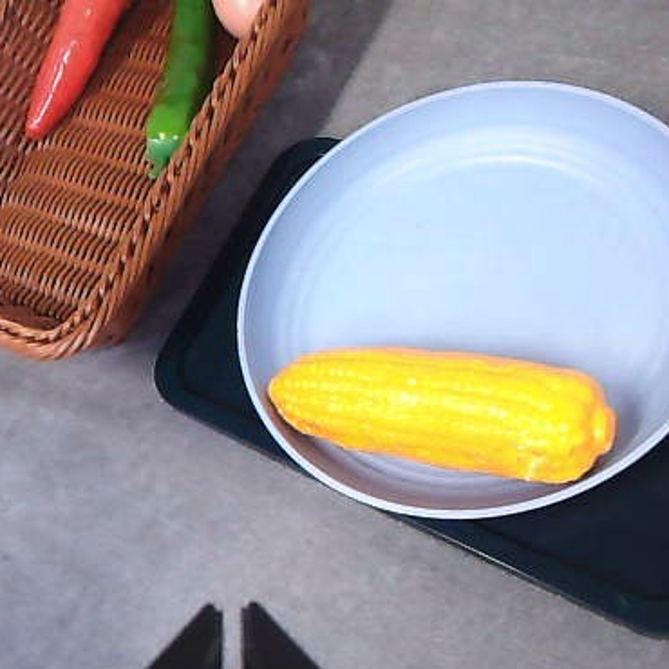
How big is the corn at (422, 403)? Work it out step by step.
Real size ≈ 13.3 cm
Endpoints: (271, 380), (614, 434)
Apparent size = √((614 − 271)² + (434 − 380)²) = 347 px
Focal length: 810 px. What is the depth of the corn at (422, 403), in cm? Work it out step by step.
Distance = focal length × real size ÷ apparent size = 810 × 13.3 ÷ 347 = 31.0 cm
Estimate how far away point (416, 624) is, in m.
0.324
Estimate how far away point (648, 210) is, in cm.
33.0
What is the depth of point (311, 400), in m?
0.335
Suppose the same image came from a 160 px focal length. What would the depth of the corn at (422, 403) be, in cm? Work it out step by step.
Distance = focal length × real size ÷ apparent size = 160 × 13.3 ÷ 347 = 6.1 cm
